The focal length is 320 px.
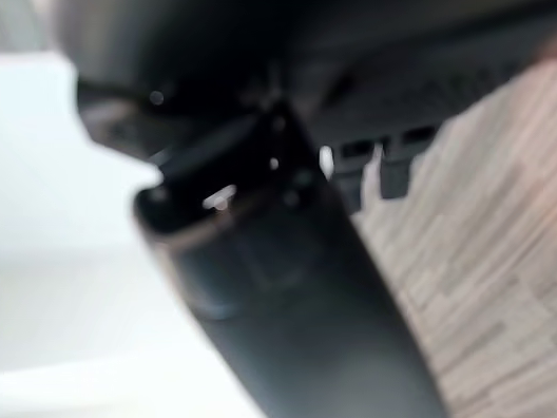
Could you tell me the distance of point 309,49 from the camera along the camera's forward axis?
0.053 meters

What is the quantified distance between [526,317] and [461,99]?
42.51 inches

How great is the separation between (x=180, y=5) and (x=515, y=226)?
1.091 metres

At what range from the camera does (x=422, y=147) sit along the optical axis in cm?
11.2

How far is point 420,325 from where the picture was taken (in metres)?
1.355

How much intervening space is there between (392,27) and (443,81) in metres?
0.020

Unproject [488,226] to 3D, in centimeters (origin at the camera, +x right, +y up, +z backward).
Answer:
(64.1, -5.4, -98.8)

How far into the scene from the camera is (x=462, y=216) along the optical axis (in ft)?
3.566

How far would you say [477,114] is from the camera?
3.296 ft

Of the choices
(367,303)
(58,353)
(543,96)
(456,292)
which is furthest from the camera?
(58,353)

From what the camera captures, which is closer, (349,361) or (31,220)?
(349,361)

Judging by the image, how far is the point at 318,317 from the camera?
59 mm

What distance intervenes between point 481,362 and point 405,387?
1254 mm

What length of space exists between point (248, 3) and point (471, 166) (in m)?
1.179

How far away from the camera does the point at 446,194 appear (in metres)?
1.154

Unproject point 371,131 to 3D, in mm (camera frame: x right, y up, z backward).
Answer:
(24, 20, -82)

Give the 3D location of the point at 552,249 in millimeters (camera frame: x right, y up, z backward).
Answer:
(681, -101, -807)

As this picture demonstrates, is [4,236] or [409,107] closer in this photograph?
[409,107]

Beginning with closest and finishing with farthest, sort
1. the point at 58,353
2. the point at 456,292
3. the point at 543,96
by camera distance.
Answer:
the point at 543,96 < the point at 456,292 < the point at 58,353

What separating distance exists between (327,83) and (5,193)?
2097mm

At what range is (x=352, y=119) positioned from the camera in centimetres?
7.5

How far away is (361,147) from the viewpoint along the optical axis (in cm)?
12.5

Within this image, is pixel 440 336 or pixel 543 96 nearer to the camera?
pixel 543 96
